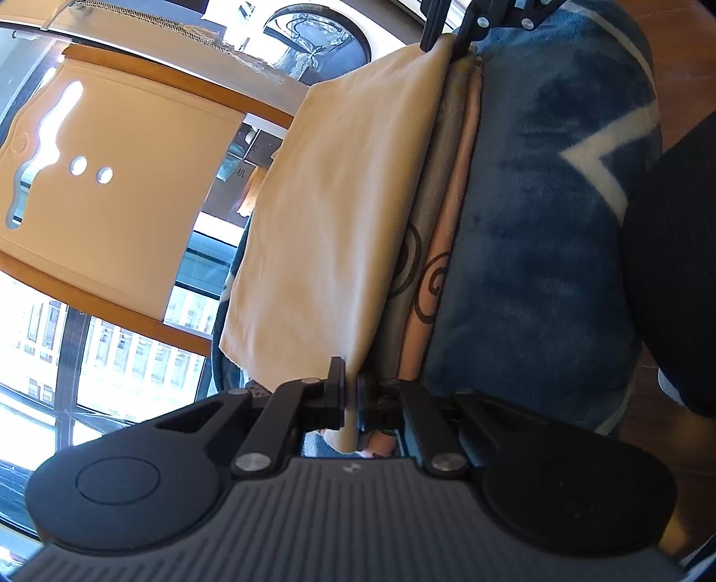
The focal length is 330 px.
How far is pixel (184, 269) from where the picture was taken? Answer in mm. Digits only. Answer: 527
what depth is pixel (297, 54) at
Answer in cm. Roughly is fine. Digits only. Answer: 122
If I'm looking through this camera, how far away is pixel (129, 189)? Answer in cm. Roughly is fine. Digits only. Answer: 36
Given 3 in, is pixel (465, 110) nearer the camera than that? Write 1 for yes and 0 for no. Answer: 0
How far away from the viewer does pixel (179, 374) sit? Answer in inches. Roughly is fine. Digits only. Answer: 81
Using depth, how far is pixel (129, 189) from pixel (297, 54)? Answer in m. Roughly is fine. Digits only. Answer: 1.26
